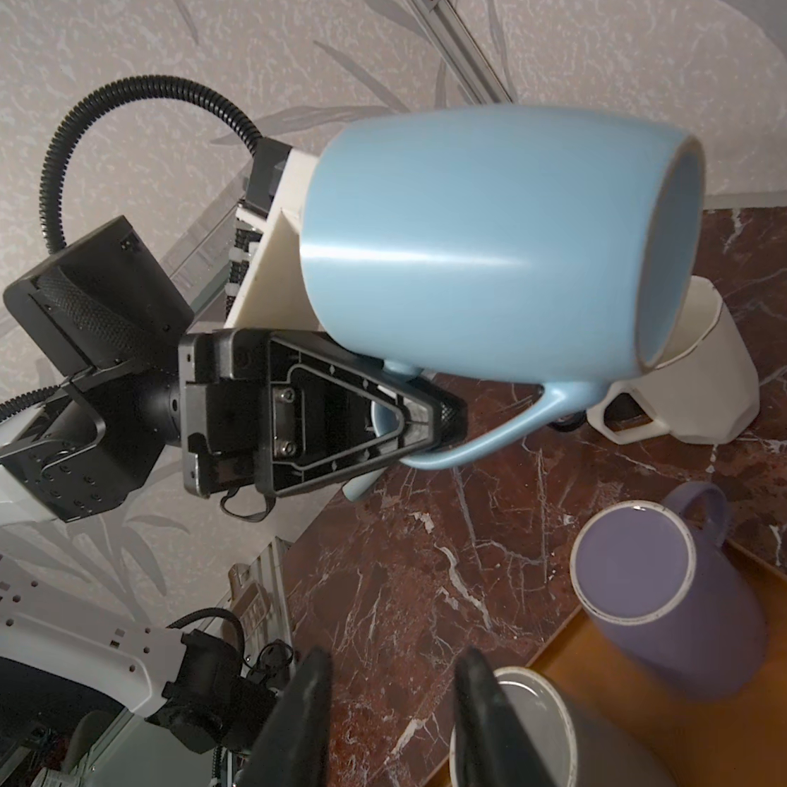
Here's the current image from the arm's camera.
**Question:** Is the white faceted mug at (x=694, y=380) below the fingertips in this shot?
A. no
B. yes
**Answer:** A

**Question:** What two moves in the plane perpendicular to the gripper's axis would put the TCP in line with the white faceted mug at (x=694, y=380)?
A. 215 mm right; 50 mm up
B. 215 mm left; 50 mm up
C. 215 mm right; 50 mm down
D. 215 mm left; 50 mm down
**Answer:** C

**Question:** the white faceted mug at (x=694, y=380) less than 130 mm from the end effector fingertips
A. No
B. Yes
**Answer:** A

